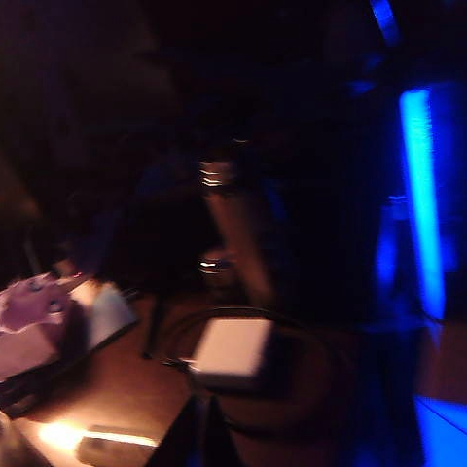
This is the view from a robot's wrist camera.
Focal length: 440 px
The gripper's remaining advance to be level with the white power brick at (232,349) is 29.1 cm.
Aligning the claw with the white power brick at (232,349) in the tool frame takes 0.9 cm to the left and 28.9 cm down.
